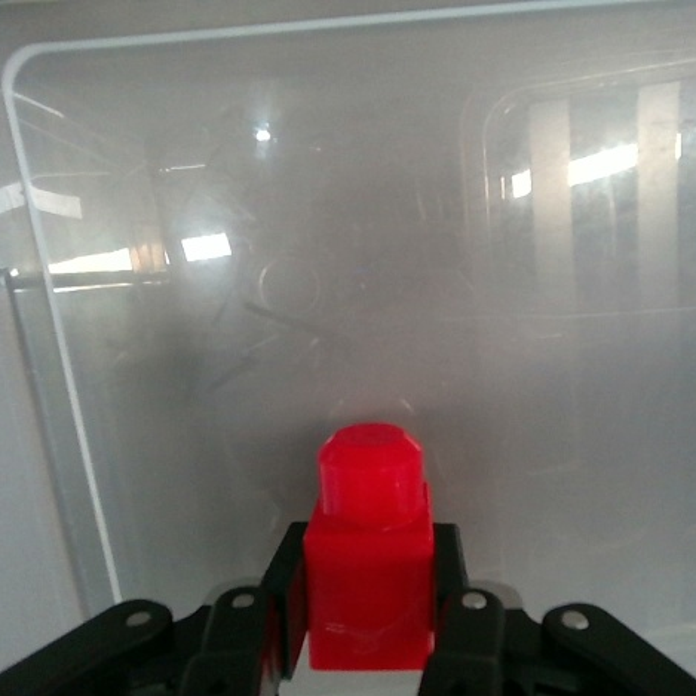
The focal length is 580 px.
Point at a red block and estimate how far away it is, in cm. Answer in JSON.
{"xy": [368, 540], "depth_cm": 13.5}
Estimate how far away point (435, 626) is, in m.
0.135
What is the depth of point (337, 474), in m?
0.137
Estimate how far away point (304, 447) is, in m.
0.168
